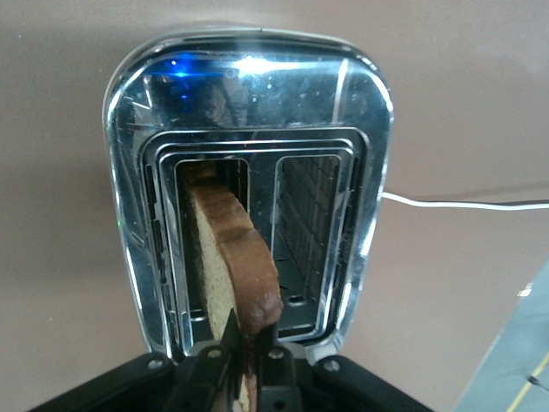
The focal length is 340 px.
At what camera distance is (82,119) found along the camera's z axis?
1.024ft

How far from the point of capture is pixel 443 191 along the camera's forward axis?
459 mm

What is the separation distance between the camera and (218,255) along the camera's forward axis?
0.483 feet

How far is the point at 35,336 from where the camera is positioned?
41.0 centimetres

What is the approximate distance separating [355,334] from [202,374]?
508 millimetres

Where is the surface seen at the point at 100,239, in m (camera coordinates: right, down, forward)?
(-0.192, 0.036, 0.371)

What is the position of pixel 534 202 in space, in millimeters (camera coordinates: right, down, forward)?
(404, -5, 513)

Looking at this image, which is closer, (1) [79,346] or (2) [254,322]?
(2) [254,322]

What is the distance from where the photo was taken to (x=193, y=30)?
299mm

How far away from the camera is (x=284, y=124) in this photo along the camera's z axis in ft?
0.554

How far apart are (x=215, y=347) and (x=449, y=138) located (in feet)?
1.342

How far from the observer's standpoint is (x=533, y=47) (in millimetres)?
389

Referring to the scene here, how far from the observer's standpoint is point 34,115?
30.1cm

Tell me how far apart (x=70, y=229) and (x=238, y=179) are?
0.860 feet

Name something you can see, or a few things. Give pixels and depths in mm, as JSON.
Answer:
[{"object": "bread", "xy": [234, 249], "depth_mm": 143}, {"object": "toaster", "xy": [251, 93], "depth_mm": 159}]

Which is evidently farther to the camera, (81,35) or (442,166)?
(442,166)

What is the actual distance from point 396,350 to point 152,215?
22.90 inches

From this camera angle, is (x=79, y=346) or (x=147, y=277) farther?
(x=79, y=346)
